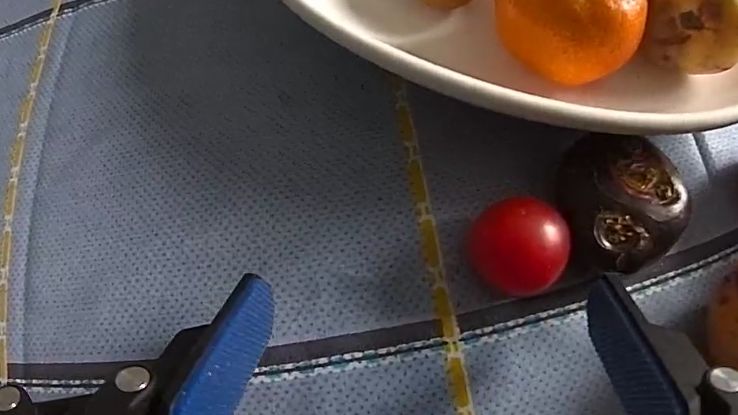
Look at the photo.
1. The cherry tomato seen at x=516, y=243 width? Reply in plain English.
Close to 27 mm.
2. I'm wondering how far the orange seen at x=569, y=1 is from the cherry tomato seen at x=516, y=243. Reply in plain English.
approx 66 mm
